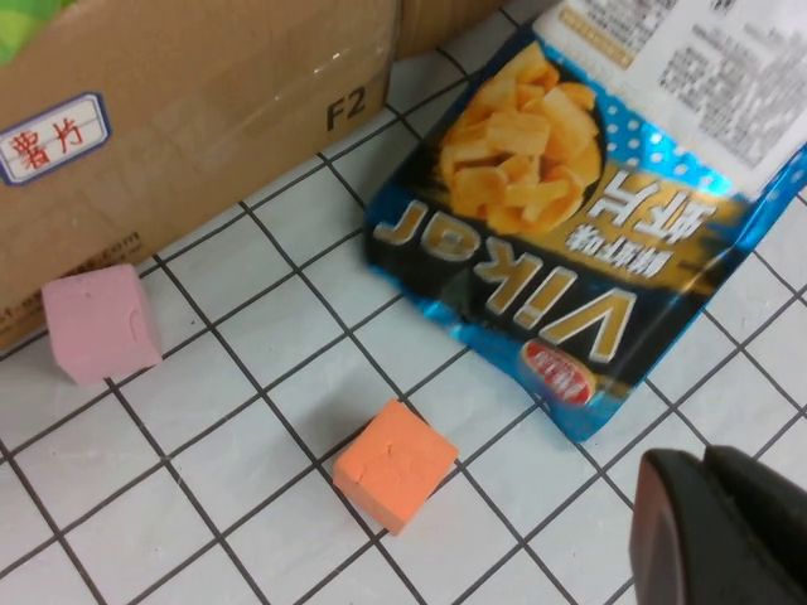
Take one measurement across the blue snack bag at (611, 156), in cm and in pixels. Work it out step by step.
Physical size ≈ 15.0 cm
Opposite edges: (493, 57), (739, 264)
Size in the image = sqrt((739 - 493)^2 + (264 - 57)^2) = 322 px
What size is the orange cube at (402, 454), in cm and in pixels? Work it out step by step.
Physical size ≈ 4.1 cm
Opposite edges: (360, 505), (427, 425)
Size in the image = sqrt((427 - 360)^2 + (505 - 425)^2) = 104 px
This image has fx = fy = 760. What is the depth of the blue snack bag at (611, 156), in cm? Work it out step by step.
Depth = focal length * physical size / size in the image = 760 * 15.0 / 322 = 35.4 cm
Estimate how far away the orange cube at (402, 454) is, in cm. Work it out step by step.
Depth = focal length * physical size / size in the image = 760 * 4.1 / 104 = 30.0 cm
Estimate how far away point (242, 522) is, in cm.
30.7
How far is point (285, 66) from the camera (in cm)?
30.4
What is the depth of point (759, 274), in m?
0.373
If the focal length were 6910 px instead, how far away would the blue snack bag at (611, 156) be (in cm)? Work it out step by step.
Depth = focal length * physical size / size in the image = 6910 * 15.0 / 322 = 321.9 cm
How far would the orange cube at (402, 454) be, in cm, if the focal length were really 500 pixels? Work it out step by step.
Depth = focal length * physical size / size in the image = 500 * 4.1 / 104 = 19.7 cm
